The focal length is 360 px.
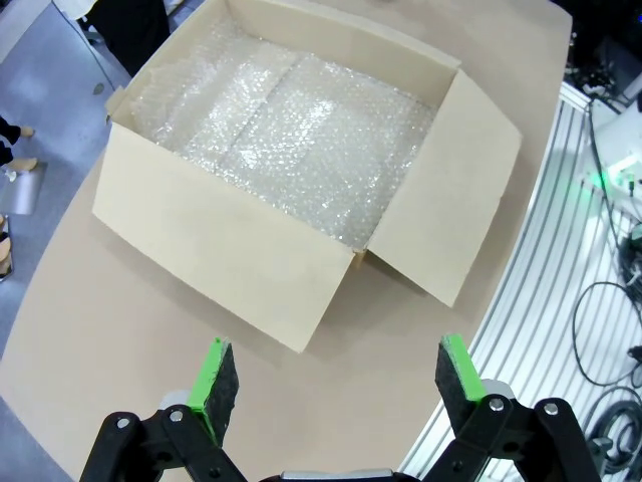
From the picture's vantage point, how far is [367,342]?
415 millimetres

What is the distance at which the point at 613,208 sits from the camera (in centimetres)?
59.1

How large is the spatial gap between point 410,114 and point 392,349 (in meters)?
0.31

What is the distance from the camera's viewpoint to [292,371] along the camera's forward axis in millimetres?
411

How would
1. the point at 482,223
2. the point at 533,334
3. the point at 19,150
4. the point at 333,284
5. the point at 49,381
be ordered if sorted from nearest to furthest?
1. the point at 333,284
2. the point at 482,223
3. the point at 49,381
4. the point at 533,334
5. the point at 19,150

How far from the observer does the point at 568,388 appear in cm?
51.3

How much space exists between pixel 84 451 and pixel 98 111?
1.84m

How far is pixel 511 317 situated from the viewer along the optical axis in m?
0.55

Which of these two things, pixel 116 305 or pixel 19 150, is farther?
pixel 19 150

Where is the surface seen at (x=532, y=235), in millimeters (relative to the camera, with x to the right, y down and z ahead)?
(384, -20, 585)

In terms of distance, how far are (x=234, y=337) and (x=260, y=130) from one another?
272mm

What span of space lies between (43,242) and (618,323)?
7.366 feet

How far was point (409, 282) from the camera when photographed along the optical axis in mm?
428

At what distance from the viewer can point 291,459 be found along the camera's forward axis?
1.268 feet

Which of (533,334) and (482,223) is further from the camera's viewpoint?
(533,334)

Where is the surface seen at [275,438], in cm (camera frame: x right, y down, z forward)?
(-5.4, 23.0, 39.3)

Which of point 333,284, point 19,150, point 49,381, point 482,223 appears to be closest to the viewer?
point 333,284

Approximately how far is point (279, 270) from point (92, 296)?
0.971 feet

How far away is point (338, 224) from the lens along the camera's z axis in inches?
17.12

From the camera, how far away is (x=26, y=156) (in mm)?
1607

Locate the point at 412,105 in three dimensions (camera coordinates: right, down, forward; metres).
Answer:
(0.127, -0.193, 0.466)

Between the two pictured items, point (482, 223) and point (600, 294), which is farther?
point (600, 294)

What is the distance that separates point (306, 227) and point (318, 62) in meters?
0.29
